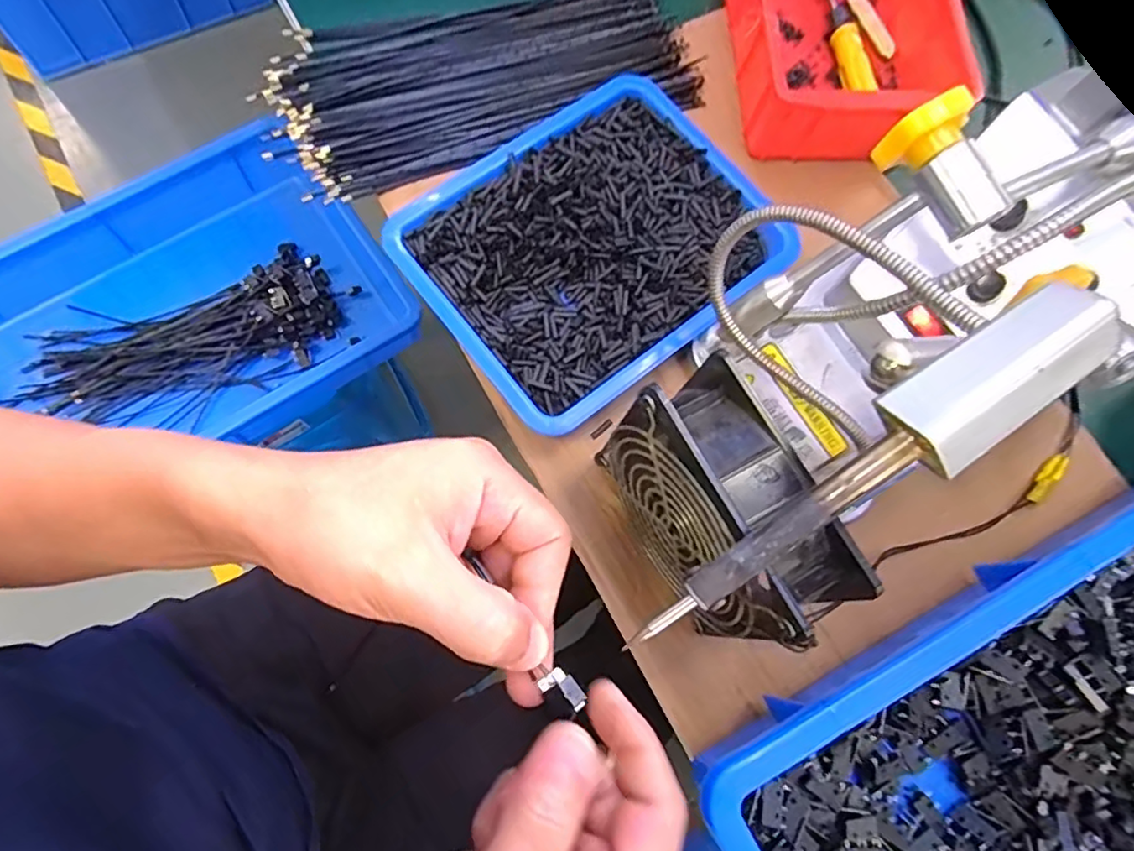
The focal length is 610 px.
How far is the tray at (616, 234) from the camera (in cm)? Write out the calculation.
Edge pixels: (466, 354), (723, 153)
Physical size: about 21.0 cm
Size in pixels = sqrt((723 - 466)^2 + (354 - 153)^2) = 326 px
Depth = focal length * physical size / size in pixels = 610 * 21.0 / 326 = 39.3 cm
